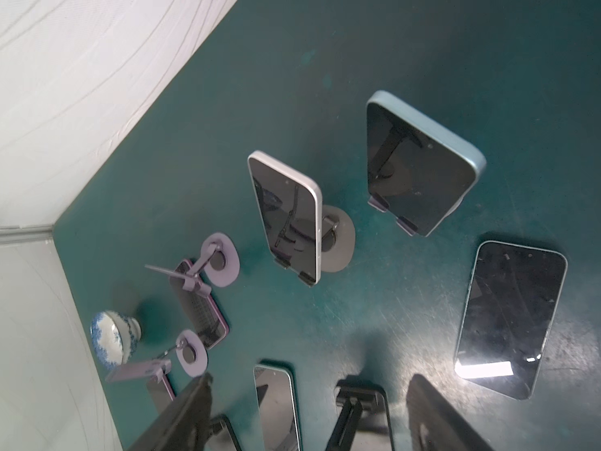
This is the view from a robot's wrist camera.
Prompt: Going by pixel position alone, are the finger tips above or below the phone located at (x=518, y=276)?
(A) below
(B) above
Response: (A)

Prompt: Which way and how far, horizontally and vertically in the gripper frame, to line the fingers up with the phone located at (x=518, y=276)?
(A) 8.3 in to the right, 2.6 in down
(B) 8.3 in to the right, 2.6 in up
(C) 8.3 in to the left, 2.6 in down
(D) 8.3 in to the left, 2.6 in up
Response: (A)

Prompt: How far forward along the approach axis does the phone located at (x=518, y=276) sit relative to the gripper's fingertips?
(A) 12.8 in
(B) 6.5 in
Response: (B)

